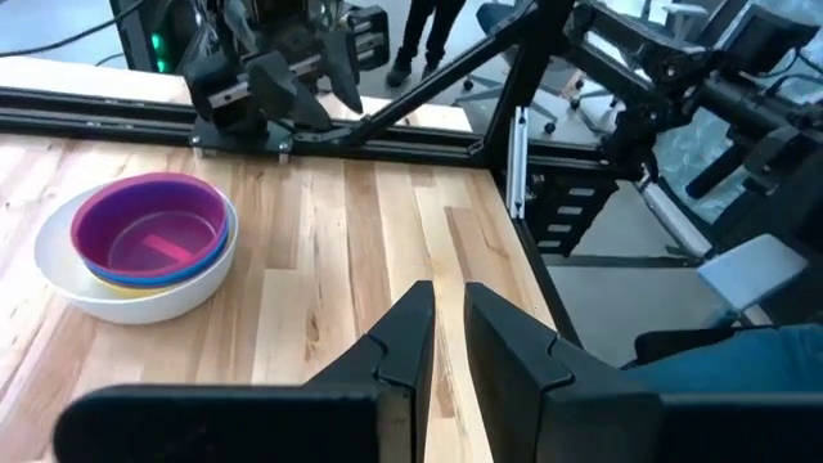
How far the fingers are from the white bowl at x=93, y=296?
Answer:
The white bowl at x=93, y=296 lies roughly 35.2 cm from the fingertips.
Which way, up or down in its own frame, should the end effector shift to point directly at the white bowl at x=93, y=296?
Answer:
In the gripper's frame, pointing straight at the white bowl at x=93, y=296 requires the gripper to move down.
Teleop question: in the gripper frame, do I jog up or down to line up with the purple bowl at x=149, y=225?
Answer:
To aim directly at the purple bowl at x=149, y=225, the end effector must shift, in its own frame, down.
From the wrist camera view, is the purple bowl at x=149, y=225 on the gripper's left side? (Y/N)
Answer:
Y
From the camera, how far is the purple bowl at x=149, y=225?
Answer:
The estimated depth of the purple bowl at x=149, y=225 from the camera is 40.6 cm.
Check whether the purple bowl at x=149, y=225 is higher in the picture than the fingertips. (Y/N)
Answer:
Y.
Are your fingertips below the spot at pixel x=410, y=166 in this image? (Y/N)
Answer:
Y.
